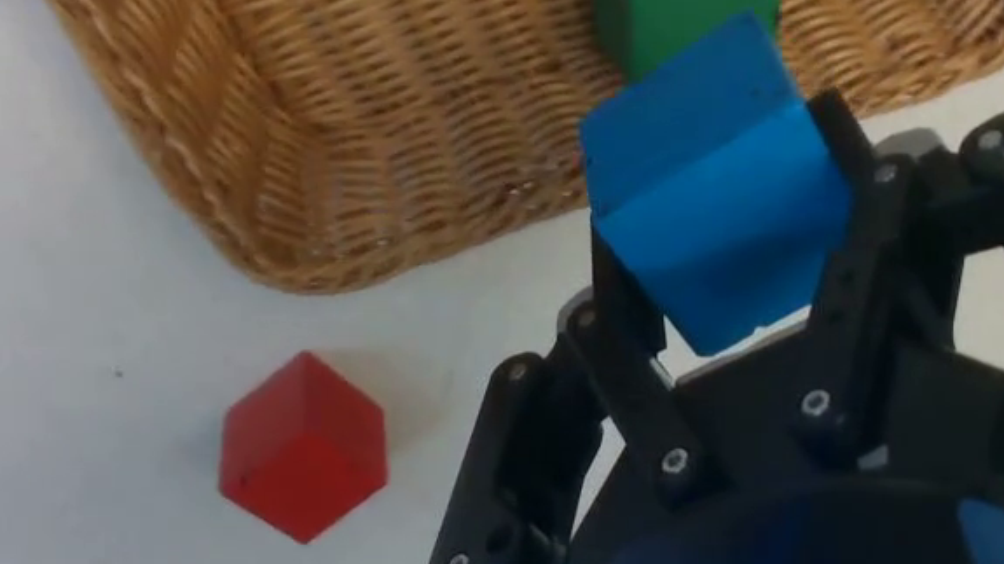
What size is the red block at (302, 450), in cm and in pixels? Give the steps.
Actual size ~ 7.0 cm
Endpoints: (236, 502), (367, 400)
Size in the image = sqrt((367 - 236)**2 + (502 - 400)**2) = 166 px
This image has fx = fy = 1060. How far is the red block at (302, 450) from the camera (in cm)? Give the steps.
Distance from the camera = focal length * actual size / size in the image = 1060 * 7.0 / 166 = 44.7 cm
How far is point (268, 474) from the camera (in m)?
0.430
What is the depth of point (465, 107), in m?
0.383
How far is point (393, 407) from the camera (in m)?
0.486
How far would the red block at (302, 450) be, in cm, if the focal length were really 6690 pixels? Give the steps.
Distance from the camera = focal length * actual size / size in the image = 6690 * 7.0 / 166 = 282.1 cm
